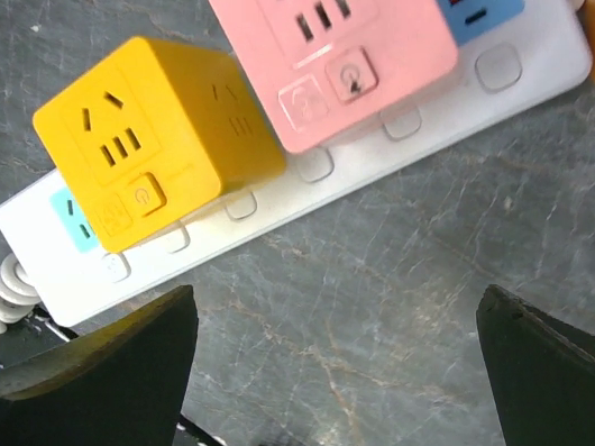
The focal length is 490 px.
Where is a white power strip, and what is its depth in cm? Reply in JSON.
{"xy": [528, 61], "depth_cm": 18.1}
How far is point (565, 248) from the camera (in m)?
0.224
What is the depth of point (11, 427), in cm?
6.5
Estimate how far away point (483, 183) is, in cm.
22.6
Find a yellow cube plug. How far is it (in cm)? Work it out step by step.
Location: (154, 132)
Edge pixels: (114, 52), (195, 213)
Size in the image = √((195 - 114)² + (213 - 52)²) = 180 px
Real size ≈ 5.9 cm
Distance = focal length × real size / size in the image = 490 × 5.9 / 180 = 16.1 cm
